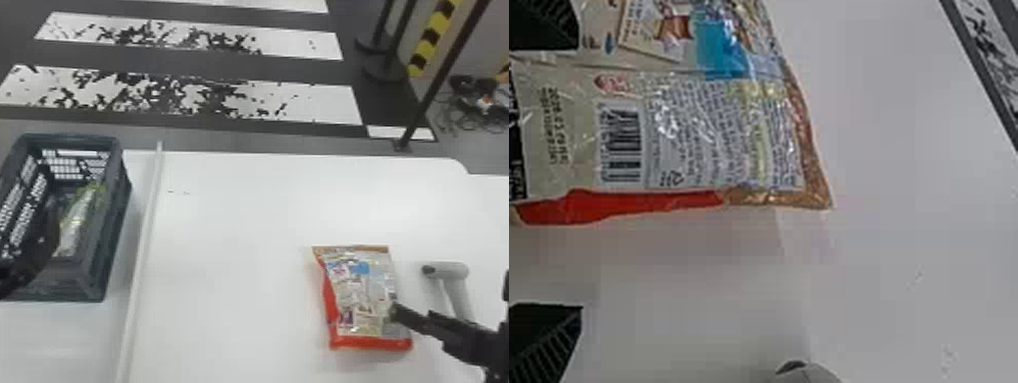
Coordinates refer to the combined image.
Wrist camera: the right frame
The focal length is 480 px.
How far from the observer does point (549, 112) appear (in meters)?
0.189

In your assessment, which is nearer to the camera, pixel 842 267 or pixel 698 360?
pixel 698 360

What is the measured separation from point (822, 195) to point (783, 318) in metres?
0.070

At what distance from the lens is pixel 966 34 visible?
2384 mm

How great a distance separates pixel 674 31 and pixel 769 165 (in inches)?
3.24

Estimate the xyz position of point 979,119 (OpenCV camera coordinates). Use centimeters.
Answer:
(21.5, -7.2, 47.2)

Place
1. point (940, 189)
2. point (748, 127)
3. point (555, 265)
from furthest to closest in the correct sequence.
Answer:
point (940, 189) > point (748, 127) > point (555, 265)

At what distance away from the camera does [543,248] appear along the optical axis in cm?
21.1

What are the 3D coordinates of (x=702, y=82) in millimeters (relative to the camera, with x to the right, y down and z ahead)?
(-30, -54, 232)

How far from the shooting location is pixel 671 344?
22.3 cm

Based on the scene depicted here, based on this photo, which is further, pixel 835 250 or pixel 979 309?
pixel 979 309

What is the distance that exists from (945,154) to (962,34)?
2258mm

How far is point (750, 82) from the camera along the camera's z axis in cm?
24.7

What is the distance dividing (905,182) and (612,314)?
242 millimetres

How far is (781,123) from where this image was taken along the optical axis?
0.252m

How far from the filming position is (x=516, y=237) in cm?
20.7

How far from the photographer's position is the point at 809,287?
0.913 ft
